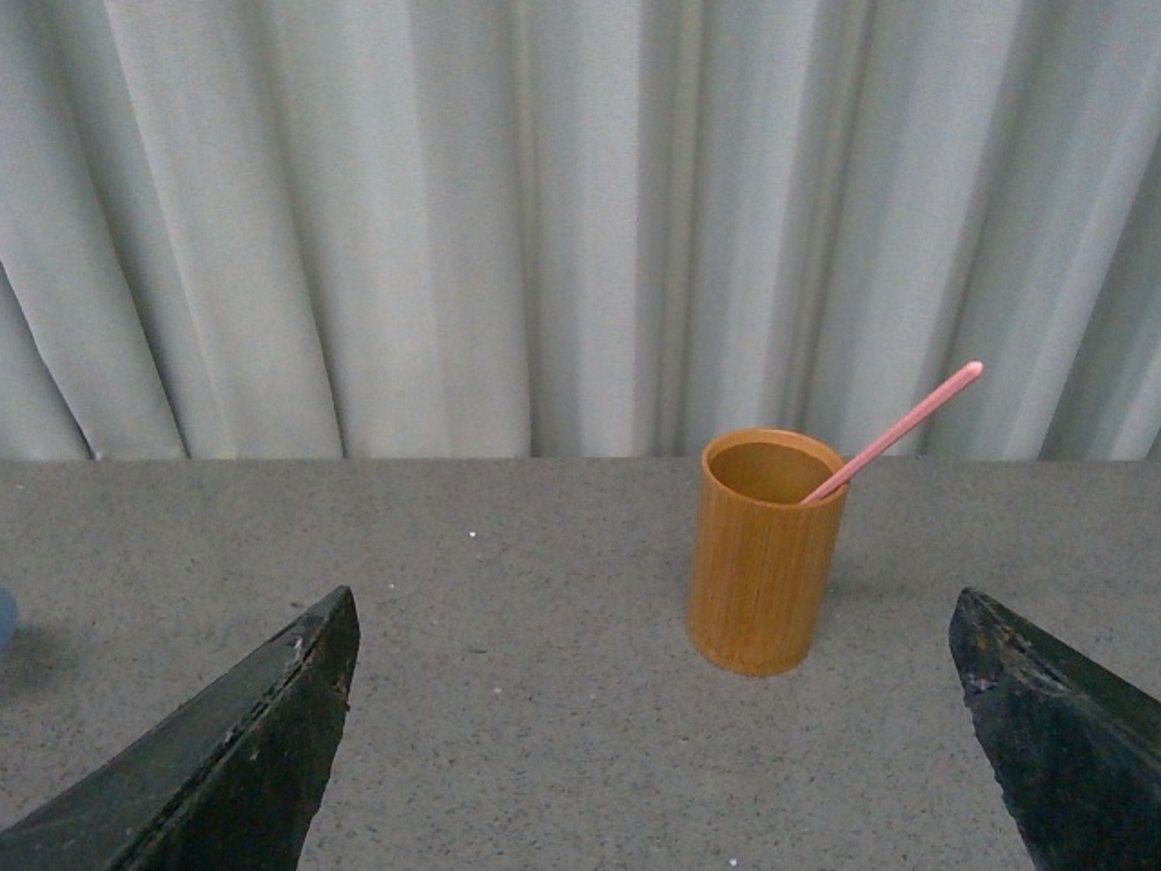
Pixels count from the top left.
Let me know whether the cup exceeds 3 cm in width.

Yes.

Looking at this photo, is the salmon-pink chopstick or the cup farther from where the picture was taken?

The cup is further away.

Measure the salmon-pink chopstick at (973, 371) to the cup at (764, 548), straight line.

Roughly 13.4 cm.

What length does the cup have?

About 14.9 cm.

